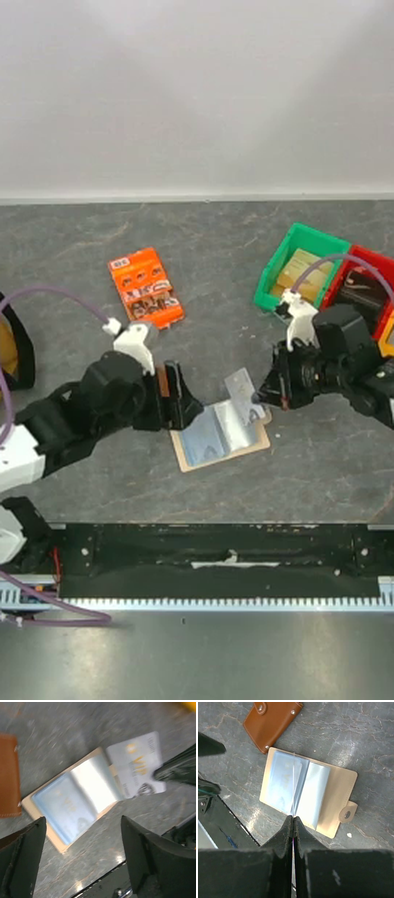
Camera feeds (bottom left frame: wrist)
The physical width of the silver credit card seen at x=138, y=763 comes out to 0.054 m.
